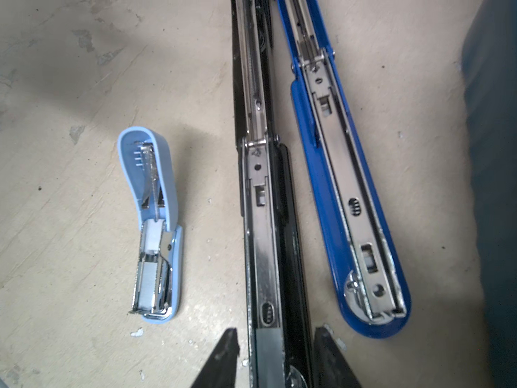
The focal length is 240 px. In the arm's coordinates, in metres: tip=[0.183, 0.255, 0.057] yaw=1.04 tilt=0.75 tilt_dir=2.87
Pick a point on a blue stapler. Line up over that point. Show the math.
Blue stapler: pixel (347, 205)
Spot straight below the gripper: (280, 336)
Error right in the picture ≈ 0.033 m
Error up in the picture ≈ 0.056 m
Picture right, in the arm's axes = (cos(yaw), sin(yaw)) = (cos(1.04), sin(1.04)) = (0.506, 0.862)
Picture up, in the arm's axes = (-sin(yaw), cos(yaw)) = (-0.862, 0.506)
Move = error right · picture right + error up · picture up = 0.033 · (0.506, 0.862) + 0.056 · (-0.862, 0.506) = (-0.032, 0.057) m
Goal = tip + move = (0.183, 0.255) + (-0.032, 0.057) = (0.151, 0.312) m
Distance to move = √((-0.032)² + 0.057²) = 0.065 m
Lined up before the move (within 0.02 m)? 0.065 ≥ 0.02, so no
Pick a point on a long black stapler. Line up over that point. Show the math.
Long black stapler: pixel (262, 227)
Spot straight below the gripper: (280, 336)
Error right in the picture ≈ -0.009 m
Error up in the picture ≈ 0.047 m
Picture right, in the arm's axes = (cos(yaw), sin(yaw)) = (cos(1.04), sin(1.04)) = (0.506, 0.862)
Picture up, in the arm's axes = (-sin(yaw), cos(yaw)) = (-0.862, 0.506)
Move = error right · picture right + error up · picture up = -0.009 · (0.506, 0.862) + 0.047 · (-0.862, 0.506) = (-0.045, 0.016) m
Goal = tip + move = (0.183, 0.255) + (-0.045, 0.016) = (0.138, 0.271) m
Distance to move = √((-0.045)² + 0.016²) = 0.048 m
Lined up before the move (within 0.02 m)? 0.048 ≥ 0.02, so no
